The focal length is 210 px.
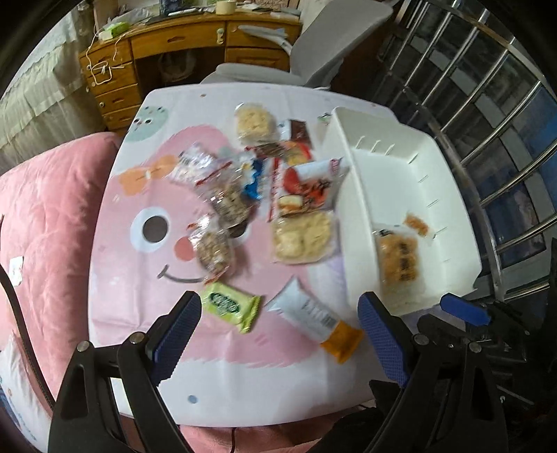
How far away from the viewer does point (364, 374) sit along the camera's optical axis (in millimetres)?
245

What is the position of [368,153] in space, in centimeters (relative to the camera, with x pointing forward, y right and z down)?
(38.9, 18.7, -17.0)

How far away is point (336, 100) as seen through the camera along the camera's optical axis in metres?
0.456

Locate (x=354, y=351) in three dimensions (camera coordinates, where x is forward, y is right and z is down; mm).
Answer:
(256, 107, 160)

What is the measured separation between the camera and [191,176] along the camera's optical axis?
0.270 m

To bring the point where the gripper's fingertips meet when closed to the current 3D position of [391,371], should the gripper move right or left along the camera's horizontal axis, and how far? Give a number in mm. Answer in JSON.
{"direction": "right", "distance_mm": 46}

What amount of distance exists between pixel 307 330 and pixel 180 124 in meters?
0.415

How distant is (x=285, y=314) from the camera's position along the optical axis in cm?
24.9

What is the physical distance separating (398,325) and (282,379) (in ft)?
0.704

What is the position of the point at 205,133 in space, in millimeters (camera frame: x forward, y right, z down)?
(346, -131, -188)

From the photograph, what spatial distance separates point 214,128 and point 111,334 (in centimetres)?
38.5

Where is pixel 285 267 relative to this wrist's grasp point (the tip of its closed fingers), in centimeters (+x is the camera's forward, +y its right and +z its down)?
(15.3, 1.1, 0.6)

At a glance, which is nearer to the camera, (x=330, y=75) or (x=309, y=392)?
(x=309, y=392)

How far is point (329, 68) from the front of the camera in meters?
0.477

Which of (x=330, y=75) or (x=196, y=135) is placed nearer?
(x=196, y=135)

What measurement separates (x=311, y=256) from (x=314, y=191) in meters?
0.083

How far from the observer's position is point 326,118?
16.28 inches

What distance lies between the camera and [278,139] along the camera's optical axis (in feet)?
1.116

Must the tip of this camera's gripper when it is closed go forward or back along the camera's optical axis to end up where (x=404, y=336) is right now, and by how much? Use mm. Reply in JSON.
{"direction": "back", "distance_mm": 60}

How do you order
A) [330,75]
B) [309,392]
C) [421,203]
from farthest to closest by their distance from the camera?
[330,75], [421,203], [309,392]

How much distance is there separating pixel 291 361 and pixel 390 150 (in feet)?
1.419

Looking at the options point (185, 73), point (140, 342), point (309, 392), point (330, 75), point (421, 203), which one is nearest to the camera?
point (140, 342)

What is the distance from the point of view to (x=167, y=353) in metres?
0.070

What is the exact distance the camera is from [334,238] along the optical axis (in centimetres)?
27.6

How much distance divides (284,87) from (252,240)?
401mm

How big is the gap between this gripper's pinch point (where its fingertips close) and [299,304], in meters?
0.130
